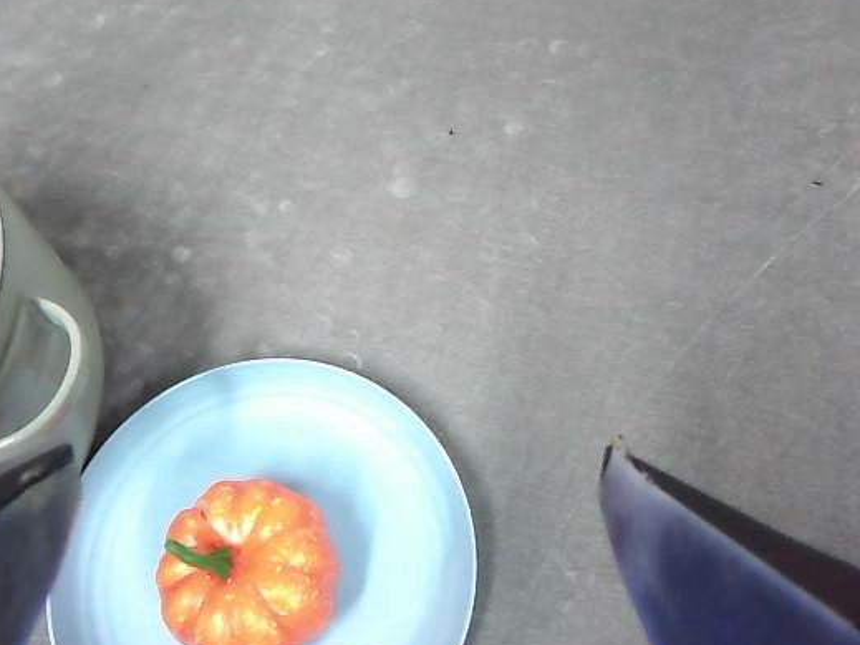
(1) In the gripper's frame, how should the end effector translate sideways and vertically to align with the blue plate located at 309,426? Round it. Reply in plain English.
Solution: The alignment correction needed for the blue plate located at 309,426 in the gripper's frame is 2 cm to the left and 12 cm down.
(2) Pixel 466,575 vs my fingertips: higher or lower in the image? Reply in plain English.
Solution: In the image, pixel 466,575 appears lower than the fingertips.
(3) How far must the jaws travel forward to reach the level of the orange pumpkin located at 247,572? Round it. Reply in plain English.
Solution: In the pointing direction, the distance still to close between the jaws and the orange pumpkin located at 247,572 is 14 cm.
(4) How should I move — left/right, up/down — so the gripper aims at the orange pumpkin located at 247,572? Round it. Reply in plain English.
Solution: The end effector points straight at the orange pumpkin located at 247,572 after shifting 4 cm to the left and 14 cm down.
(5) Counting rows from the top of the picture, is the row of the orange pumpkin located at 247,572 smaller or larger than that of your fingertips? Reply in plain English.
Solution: The row number is larger for the orange pumpkin located at 247,572.
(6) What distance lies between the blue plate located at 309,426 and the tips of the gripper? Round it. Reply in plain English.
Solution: Straight-line range from the fingertips to the blue plate located at 309,426: 27 cm.
